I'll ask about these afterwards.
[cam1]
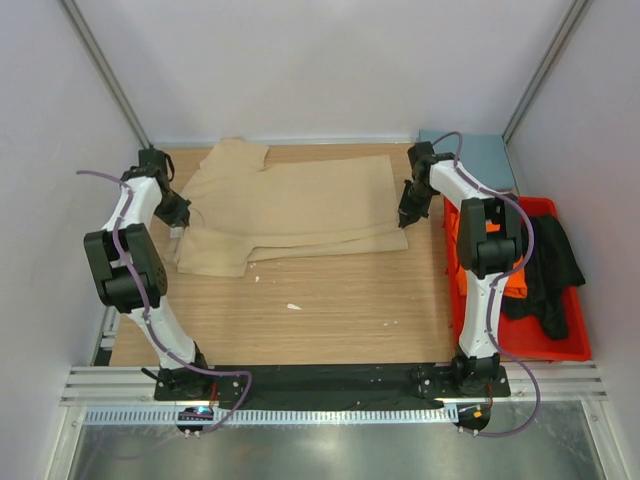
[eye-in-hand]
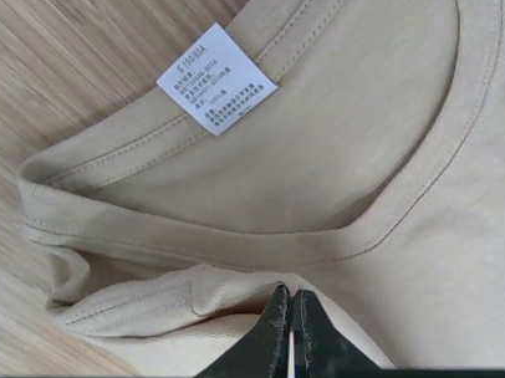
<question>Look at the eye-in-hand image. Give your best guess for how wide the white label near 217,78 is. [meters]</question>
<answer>0.031 meters</answer>
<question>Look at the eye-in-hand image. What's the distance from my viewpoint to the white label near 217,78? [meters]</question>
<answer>0.171 meters</answer>
